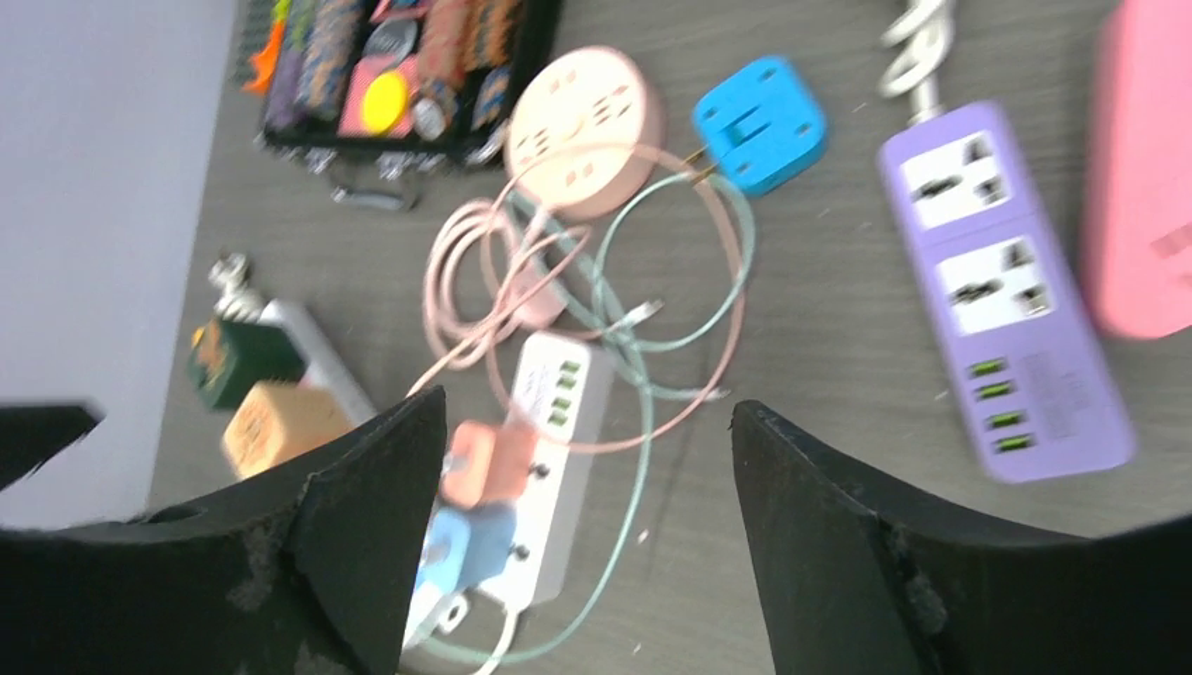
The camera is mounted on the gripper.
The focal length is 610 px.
**In the photo, compared with the purple plastic power strip, is the blue plug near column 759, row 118 down or up?**
up

**To get the blue plug over to the purple plastic power strip, would it have to go right or left in the image?**
right

**With the gripper fingers opening to 4.8 in, is the blue plug too wide to fit between them? Yes or no?**
no

